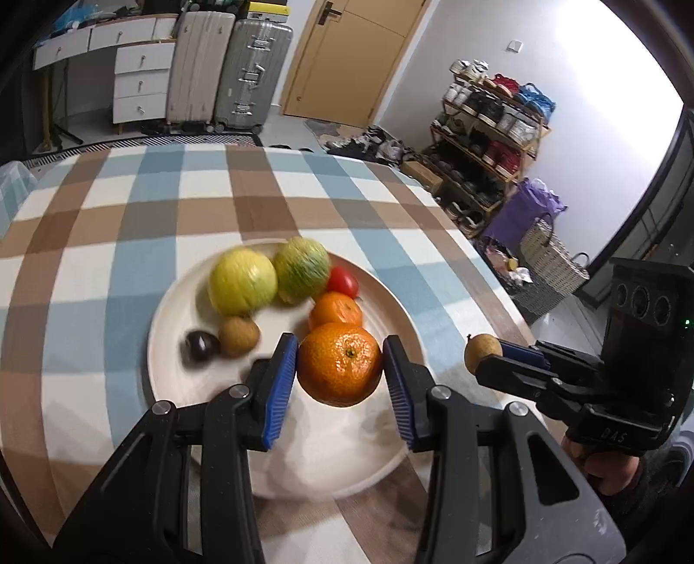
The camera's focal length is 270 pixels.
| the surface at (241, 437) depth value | 6.1 centimeters |
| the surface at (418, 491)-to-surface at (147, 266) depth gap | 5.2 centimeters |
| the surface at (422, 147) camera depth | 227.1 centimeters |
